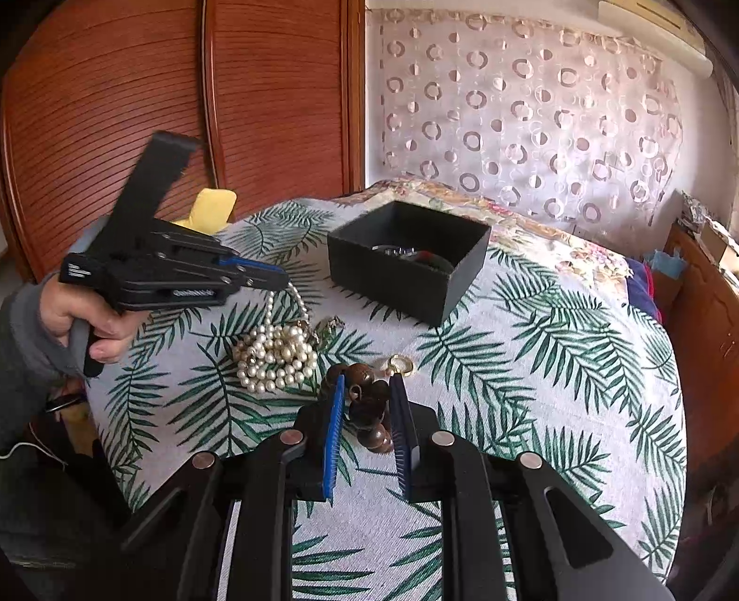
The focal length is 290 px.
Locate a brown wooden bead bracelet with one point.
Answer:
(368, 398)

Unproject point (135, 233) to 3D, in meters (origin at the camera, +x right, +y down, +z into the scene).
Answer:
(-0.133, -0.040, 0.121)

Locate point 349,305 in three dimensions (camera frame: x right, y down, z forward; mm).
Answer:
(-19, 5, 277)

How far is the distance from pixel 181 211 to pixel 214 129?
0.959ft

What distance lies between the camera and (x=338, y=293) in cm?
29.3

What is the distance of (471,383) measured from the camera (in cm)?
20.4

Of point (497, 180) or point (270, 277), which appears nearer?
point (270, 277)

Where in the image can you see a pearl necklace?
(275, 351)

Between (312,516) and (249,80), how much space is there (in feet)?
3.77

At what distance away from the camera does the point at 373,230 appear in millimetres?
328

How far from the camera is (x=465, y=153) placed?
1.83m

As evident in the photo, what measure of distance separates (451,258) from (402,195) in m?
1.08

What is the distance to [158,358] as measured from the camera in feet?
0.72

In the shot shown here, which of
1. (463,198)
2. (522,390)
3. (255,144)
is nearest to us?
(522,390)

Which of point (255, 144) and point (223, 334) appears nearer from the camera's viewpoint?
point (223, 334)

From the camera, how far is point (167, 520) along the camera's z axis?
3.8 centimetres

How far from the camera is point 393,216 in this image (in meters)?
0.35

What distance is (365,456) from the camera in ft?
0.53

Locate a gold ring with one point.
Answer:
(400, 365)

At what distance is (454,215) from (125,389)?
0.39 m

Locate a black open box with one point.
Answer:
(410, 258)
